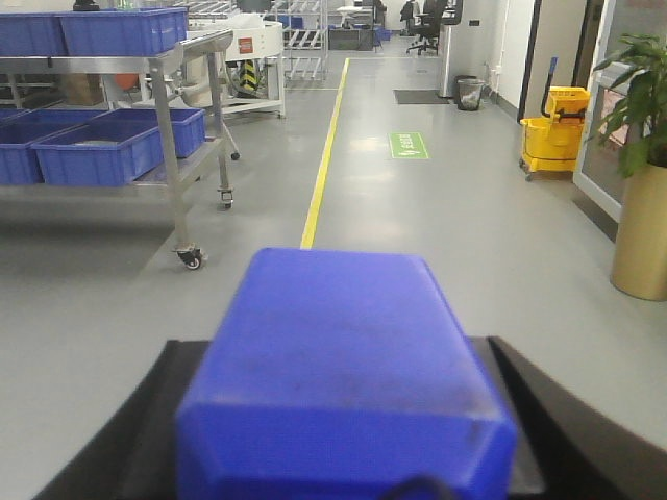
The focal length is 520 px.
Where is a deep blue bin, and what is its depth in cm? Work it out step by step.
Location: (341, 384)
Endpoints: (196, 374), (486, 374)
Span in pixels = 486 - 196 = 290 px
Physical span ≈ 4.4 cm
Distance from the camera = focal length * physical span / span in pixels = 520 * 4.4 / 290 = 7.9 cm
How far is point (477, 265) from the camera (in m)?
2.189
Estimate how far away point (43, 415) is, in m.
1.455
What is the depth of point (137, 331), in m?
1.801
